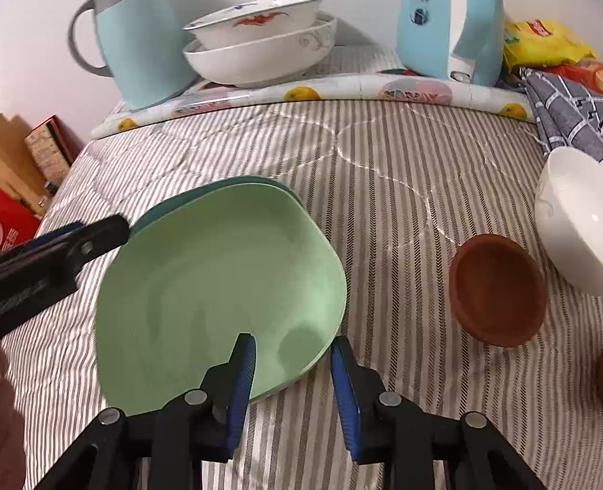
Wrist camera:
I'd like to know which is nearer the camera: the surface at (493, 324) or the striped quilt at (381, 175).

The surface at (493, 324).

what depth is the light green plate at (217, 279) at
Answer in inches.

Approximately 7.4 in.

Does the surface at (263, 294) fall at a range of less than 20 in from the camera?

Yes.

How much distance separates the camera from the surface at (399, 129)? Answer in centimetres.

Approximately 25.8 cm.

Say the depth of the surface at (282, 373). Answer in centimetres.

Approximately 15.3 cm.

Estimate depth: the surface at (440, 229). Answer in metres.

Approximately 0.198 m.

